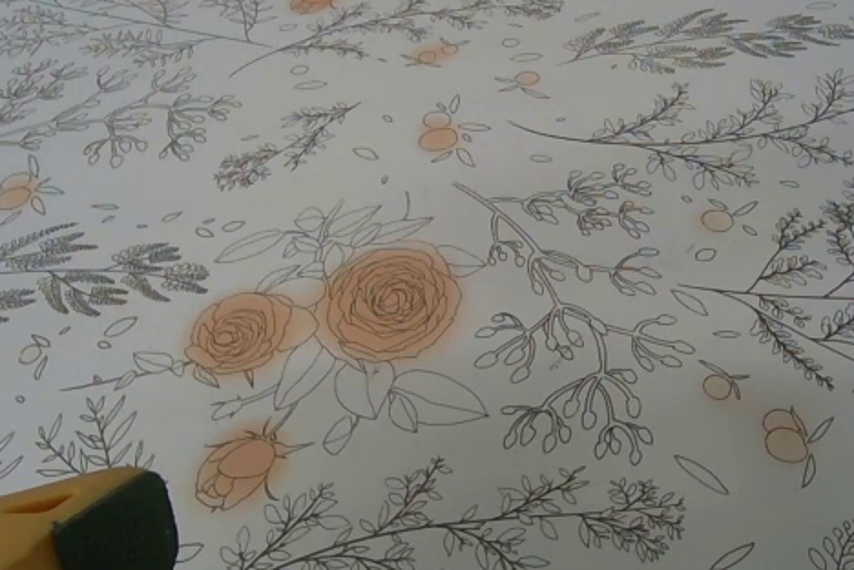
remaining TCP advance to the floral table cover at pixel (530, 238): 122 millimeters
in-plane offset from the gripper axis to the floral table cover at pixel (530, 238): right 1 millimeter, down 21 millimeters
